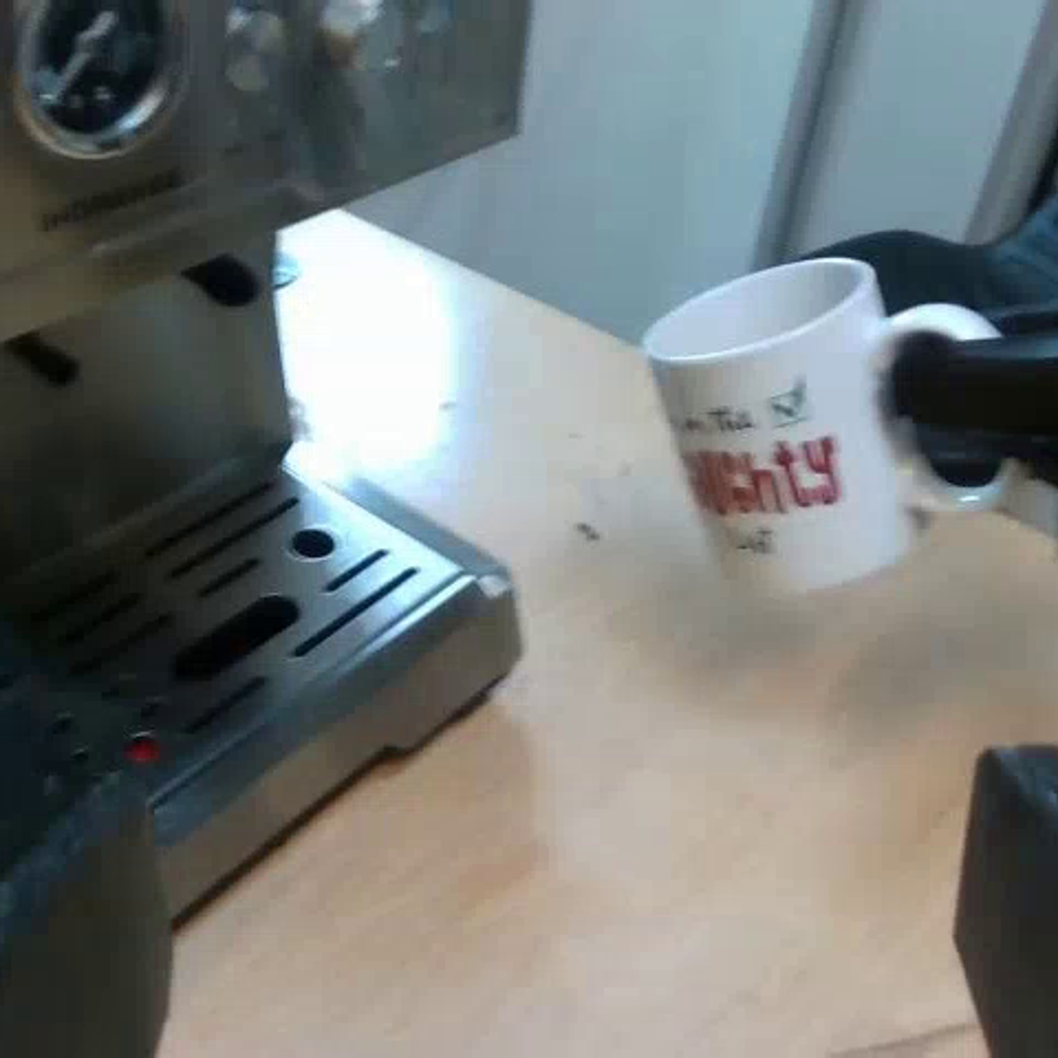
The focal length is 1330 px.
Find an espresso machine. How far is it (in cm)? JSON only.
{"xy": [106, 640], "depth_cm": 46.0}
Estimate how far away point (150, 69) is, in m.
0.286
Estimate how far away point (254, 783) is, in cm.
43.1
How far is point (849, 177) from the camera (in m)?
1.394
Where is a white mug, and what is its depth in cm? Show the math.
Position in the image: (812, 483)
Edges: (796, 265), (894, 560)
Span in pixels = sqrt((894 - 796)**2 + (560 - 265)**2) = 311 px
Actual span ~ 11.0 cm
Distance from the camera = focal length * actual span / span in pixels = 1330 * 11.0 / 311 = 47.0 cm
